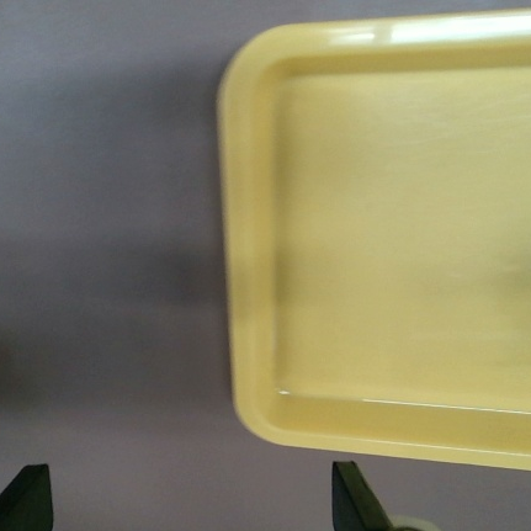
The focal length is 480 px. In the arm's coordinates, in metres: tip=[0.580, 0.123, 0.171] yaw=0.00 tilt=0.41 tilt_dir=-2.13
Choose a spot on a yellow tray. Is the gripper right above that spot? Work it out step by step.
Yellow tray: pixel (251, 248)
Where the gripper would land: (258, 285)
Gap right in the picture ≈ -0.004 m
Gap up in the picture ≈ 0.026 m
Picture right, in the arm's axes = (cos(yaw), sin(yaw)) = (cos(0.00), sin(0.00)) = (1.000, 0.000)
Picture up, in the arm's axes = (-sin(yaw), cos(yaw)) = (0.000, 1.000)
Move = gap right × picture right + gap up × picture up = -0.004 × (1.000, 0.000) + 0.026 × (0.000, 1.000) = (-0.004, 0.026) m
Target = tip + move = (0.580, 0.123) + (-0.004, 0.026) = (0.576, 0.149) m
Length of the move = √((-0.004)² + 0.026²) = 0.026 m
Lined up (within 0.02 m)? 0.026 ≥ 0.02, so no
